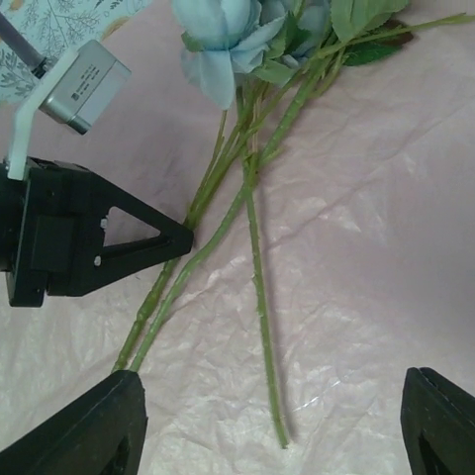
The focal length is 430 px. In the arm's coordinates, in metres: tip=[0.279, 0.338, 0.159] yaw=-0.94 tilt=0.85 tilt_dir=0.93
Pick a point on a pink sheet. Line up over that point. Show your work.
Pink sheet: at (473, 202)
Going straight down, the gripper lands at: (372, 396)
Gap right in the picture ≈ 0.063 m
Gap up in the picture ≈ 0.099 m
Picture right, in the arm's axes = (cos(yaw), sin(yaw)) = (cos(-0.94), sin(-0.94)) = (0.590, -0.808)
Picture up, in the arm's axes = (-sin(yaw), cos(yaw)) = (0.808, 0.590)
Move = gap right × picture right + gap up × picture up = 0.063 × (0.590, -0.808) + 0.099 × (0.808, 0.590) = (0.117, 0.008) m
Goal = tip + move = (0.279, 0.338) + (0.117, 0.008) = (0.396, 0.346) m
Distance to move = √(0.117² + 0.008²) = 0.117 m
Lined up already (within 0.02 m)? 0.117 ≥ 0.02, so no
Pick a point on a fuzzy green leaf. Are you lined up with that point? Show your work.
Fuzzy green leaf: at (365, 53)
Going straight down, the gripper lands at: (372, 396)
Gap right in the picture ≈ 0.015 m
Gap up in the picture ≈ 0.204 m
Picture right, in the arm's axes = (cos(yaw), sin(yaw)) = (cos(-0.94), sin(-0.94)) = (0.590, -0.808)
Picture up, in the arm's axes = (-sin(yaw), cos(yaw)) = (0.808, 0.590)
Move = gap right × picture right + gap up × picture up = 0.015 × (0.590, -0.808) + 0.204 × (0.808, 0.590) = (0.174, 0.108) m
Goal = tip + move = (0.279, 0.338) + (0.174, 0.108) = (0.453, 0.446) m
Distance to move = √(0.174² + 0.108²) = 0.205 m
Lined up (within 0.02 m)? 0.205 ≥ 0.02, so no
